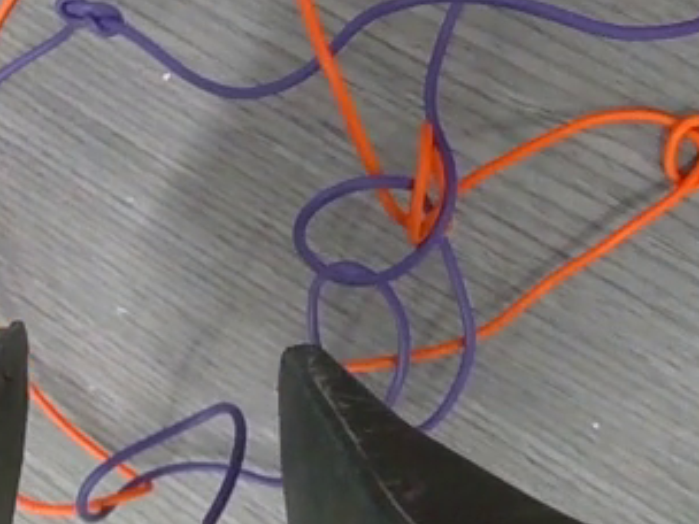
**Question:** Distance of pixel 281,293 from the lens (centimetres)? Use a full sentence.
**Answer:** Relative to the camera, pixel 281,293 sits at a depth of 19.7 cm.

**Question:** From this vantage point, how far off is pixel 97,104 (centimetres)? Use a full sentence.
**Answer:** From the lens, pixel 97,104 is about 19.4 cm away.

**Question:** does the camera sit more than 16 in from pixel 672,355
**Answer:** No.

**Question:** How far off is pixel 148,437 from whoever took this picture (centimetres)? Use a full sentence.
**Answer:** The depth of pixel 148,437 is 20.8 cm.

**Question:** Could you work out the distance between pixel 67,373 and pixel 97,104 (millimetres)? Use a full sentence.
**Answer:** The distance of pixel 67,373 from pixel 97,104 is about 58 mm.

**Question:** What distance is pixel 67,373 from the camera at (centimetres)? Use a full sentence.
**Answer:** Pixel 67,373 has a depth from the camera of 20.8 cm.

